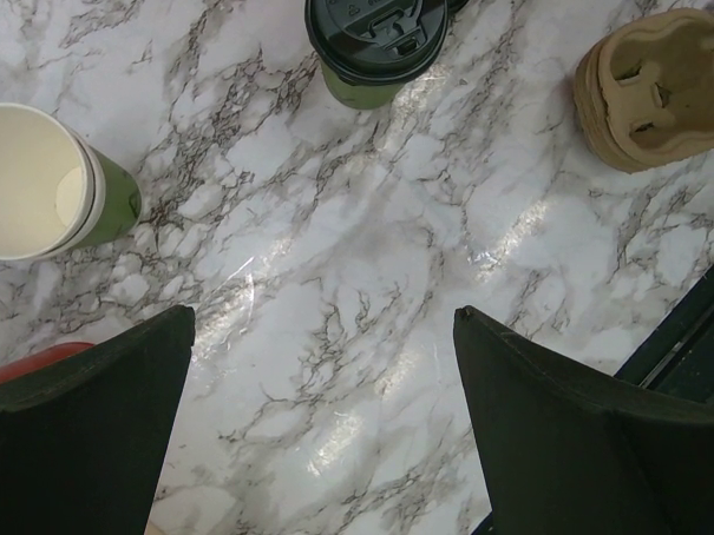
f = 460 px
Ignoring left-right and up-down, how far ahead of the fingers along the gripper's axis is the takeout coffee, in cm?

20.0 cm along the approach axis.

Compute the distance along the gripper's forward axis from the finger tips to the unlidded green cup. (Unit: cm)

The unlidded green cup: 16.4 cm.

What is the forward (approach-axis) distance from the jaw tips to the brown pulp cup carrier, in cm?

26.4 cm forward.

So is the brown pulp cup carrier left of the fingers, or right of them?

Confirmed: right.

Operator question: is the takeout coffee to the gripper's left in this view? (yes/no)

no

